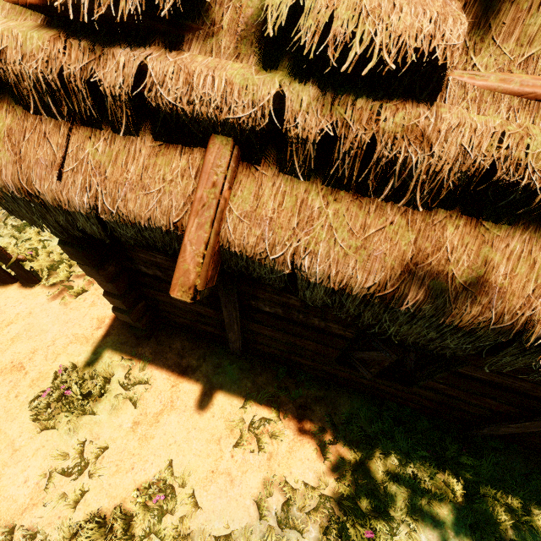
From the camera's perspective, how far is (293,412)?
14.4 feet

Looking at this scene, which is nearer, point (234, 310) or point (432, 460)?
point (234, 310)

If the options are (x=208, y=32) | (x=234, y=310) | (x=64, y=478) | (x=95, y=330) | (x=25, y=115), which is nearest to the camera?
(x=208, y=32)

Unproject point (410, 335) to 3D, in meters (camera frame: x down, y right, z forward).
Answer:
(0.48, 1.03, 1.99)

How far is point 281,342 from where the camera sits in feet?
13.0

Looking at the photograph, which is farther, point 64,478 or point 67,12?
point 64,478

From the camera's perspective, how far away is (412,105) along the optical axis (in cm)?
142

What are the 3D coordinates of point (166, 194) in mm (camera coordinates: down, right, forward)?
(-504, -690, 1803)

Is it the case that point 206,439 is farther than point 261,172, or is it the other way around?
point 206,439

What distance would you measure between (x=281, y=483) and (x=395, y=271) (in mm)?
3682

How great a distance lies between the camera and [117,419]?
417 cm

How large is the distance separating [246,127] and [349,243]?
926mm

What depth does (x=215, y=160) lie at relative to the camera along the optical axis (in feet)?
5.50

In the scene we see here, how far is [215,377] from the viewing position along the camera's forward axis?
4.61m

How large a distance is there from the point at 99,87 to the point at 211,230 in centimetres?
124

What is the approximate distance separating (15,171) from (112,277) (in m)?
1.68

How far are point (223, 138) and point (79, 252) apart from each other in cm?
224

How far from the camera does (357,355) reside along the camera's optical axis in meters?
3.59

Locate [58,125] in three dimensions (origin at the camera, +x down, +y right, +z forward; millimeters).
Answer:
(-1039, -1518, 1939)

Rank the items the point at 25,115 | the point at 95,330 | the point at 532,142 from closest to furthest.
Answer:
the point at 532,142 < the point at 25,115 < the point at 95,330

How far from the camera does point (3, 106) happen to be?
200 centimetres

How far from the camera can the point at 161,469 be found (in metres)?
3.86

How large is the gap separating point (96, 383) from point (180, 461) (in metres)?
1.75
